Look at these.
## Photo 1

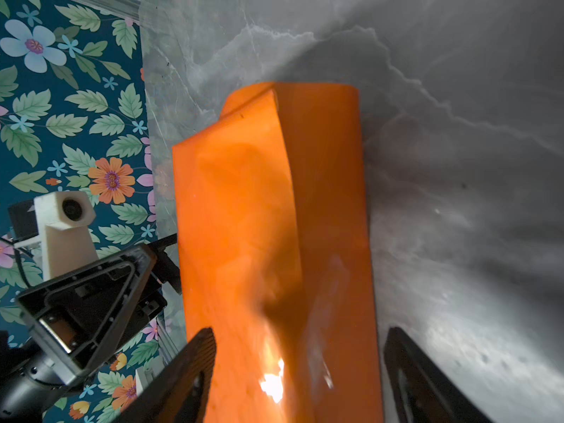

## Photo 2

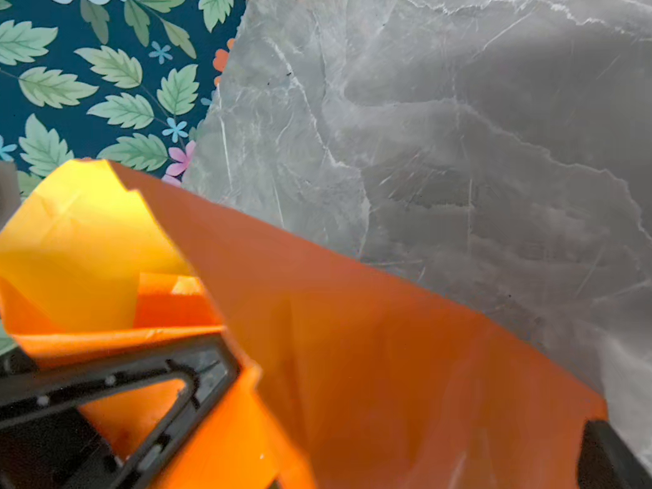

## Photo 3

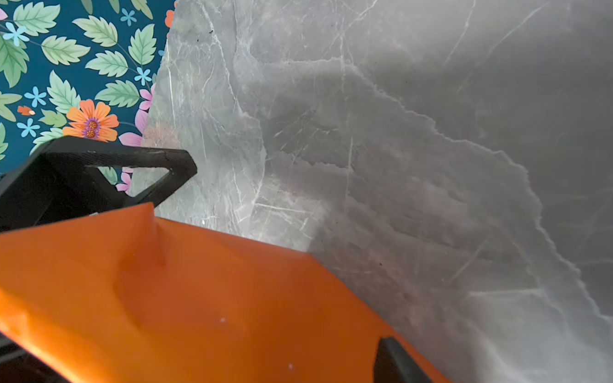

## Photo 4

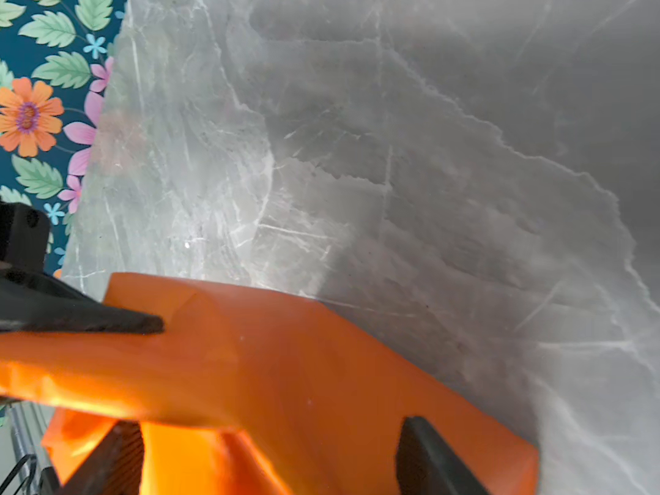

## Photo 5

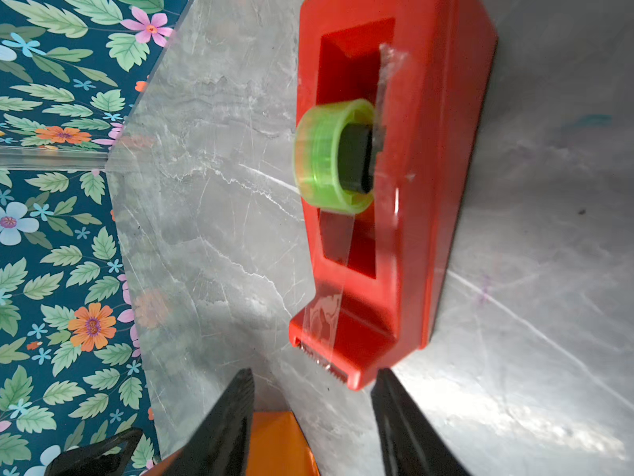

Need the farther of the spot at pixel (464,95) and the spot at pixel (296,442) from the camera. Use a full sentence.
In this photo, of the spot at pixel (464,95) and the spot at pixel (296,442), the more distant one is the spot at pixel (296,442).
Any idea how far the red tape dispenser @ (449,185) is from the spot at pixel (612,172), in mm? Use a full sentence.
distance from the red tape dispenser @ (449,185) to the spot at pixel (612,172) is roughly 57 millimeters
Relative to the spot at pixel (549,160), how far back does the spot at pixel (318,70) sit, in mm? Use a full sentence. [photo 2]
The front-to-back separation from the spot at pixel (549,160) back to the spot at pixel (318,70) is 237 millimeters.
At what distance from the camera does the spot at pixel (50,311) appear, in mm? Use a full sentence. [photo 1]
In camera coordinates, the spot at pixel (50,311) has a depth of 169 millimeters.
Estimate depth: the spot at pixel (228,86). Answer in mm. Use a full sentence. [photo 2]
From where the picture was taken, the spot at pixel (228,86) is about 628 millimeters away.
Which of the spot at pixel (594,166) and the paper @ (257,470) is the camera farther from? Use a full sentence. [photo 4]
Of the two, the spot at pixel (594,166) and the paper @ (257,470), the farther is the spot at pixel (594,166).
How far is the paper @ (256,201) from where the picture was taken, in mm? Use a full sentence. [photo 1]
Measured from the camera, the paper @ (256,201) is 106 millimeters away.
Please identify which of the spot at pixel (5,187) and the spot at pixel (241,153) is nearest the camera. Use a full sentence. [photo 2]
Between the spot at pixel (5,187) and the spot at pixel (241,153), the one that comes first in depth is the spot at pixel (5,187).
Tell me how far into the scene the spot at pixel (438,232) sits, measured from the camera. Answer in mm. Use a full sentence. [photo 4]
The distance from the camera to the spot at pixel (438,232) is 217 millimeters.
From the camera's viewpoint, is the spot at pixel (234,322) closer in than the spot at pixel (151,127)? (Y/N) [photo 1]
Y
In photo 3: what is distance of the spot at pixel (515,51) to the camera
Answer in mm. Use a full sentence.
In camera coordinates, the spot at pixel (515,51) has a depth of 164 millimeters.
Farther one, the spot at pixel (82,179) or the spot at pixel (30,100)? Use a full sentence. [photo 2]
Of the spot at pixel (82,179) and the spot at pixel (30,100), the camera is farther from the spot at pixel (30,100).
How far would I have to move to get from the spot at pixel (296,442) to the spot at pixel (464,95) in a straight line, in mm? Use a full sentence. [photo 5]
The actual distance between the spot at pixel (296,442) and the spot at pixel (464,95) is close to 280 millimeters.
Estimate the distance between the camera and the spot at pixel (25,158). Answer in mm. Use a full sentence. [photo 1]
From the lens, the spot at pixel (25,158) is about 522 millimeters away.
